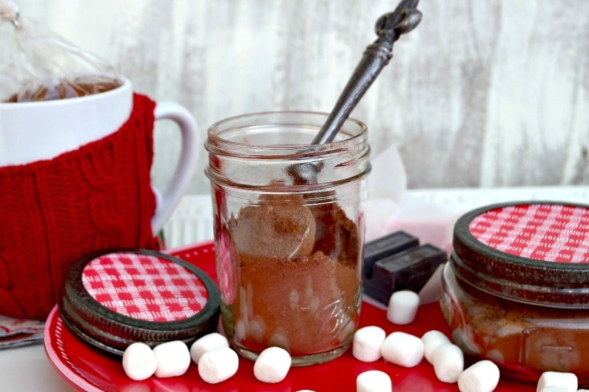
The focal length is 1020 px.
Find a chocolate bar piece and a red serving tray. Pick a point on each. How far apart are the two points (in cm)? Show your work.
Chocolate bar piece: pixel (403, 271), depth ≈ 47.4 cm
Red serving tray: pixel (313, 376), depth ≈ 41.5 cm
Difference across the image ≈ 5.7 cm
Depth difference = 47.4 − 41.5 = 5.9 cm
Distance = √(difference across the image² + depth difference²) = √(5.7² + 5.9²) = 8.2 cm
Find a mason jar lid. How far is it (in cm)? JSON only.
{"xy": [138, 300], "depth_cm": 44.3}
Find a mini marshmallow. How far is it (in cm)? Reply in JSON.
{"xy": [402, 349], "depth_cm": 41.6}
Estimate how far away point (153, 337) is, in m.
0.42
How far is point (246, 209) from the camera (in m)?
0.41
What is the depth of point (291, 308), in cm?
41.5
